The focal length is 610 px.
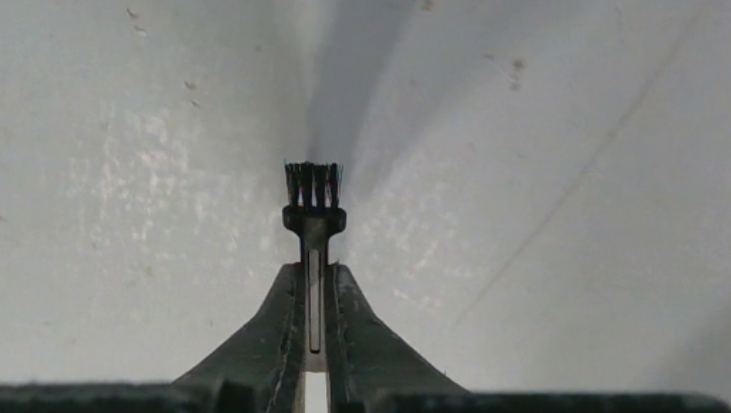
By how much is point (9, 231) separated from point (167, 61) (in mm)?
68

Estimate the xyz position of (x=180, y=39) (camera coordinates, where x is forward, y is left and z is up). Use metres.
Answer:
(0.118, 0.037, 0.033)

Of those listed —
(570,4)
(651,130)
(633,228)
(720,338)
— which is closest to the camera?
(570,4)

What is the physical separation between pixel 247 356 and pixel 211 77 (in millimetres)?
63

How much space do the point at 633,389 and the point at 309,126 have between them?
0.565ft

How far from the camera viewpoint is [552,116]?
0.141 metres

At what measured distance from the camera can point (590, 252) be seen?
0.579 feet

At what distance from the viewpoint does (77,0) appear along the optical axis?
11.1 cm

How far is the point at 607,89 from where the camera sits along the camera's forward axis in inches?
5.41

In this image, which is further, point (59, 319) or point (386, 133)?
point (59, 319)

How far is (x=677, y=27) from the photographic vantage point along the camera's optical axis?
0.129m

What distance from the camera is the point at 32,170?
0.447 feet

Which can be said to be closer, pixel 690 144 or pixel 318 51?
pixel 318 51

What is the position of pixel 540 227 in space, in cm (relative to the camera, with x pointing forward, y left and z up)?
(16.7, -4.6, -0.5)

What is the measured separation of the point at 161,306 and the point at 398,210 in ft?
0.249

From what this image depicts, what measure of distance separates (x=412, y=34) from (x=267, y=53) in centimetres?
2.9

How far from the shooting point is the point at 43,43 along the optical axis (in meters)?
0.115

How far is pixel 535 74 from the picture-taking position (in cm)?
13.3

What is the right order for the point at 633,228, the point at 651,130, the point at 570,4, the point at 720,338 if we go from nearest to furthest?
the point at 570,4
the point at 651,130
the point at 633,228
the point at 720,338

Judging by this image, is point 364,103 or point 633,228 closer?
point 364,103

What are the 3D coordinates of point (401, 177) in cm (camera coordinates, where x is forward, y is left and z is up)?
(15.0, -0.8, 0.7)

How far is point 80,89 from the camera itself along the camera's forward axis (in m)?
0.123

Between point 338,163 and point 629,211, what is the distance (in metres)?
0.079
